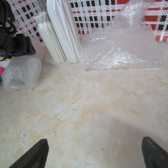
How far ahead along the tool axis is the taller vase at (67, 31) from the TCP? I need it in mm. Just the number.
348
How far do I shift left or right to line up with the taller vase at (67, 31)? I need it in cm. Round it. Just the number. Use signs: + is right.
-10
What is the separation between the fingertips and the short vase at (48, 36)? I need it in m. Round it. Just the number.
0.42
